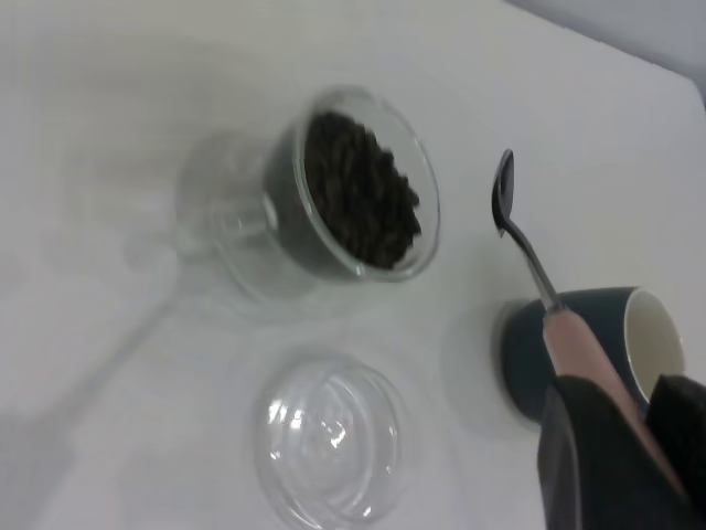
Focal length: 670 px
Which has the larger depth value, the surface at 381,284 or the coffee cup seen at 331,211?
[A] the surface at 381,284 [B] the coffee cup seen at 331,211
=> A
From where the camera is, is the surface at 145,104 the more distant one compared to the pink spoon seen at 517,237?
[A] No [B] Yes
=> A
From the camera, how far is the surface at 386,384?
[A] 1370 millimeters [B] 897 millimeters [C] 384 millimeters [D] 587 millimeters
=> C
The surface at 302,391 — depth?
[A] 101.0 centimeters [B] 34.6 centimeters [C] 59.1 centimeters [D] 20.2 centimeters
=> B
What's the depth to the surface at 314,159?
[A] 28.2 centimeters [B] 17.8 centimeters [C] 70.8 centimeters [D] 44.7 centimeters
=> A
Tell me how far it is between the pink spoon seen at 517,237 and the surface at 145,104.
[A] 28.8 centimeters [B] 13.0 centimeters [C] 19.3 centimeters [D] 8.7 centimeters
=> A
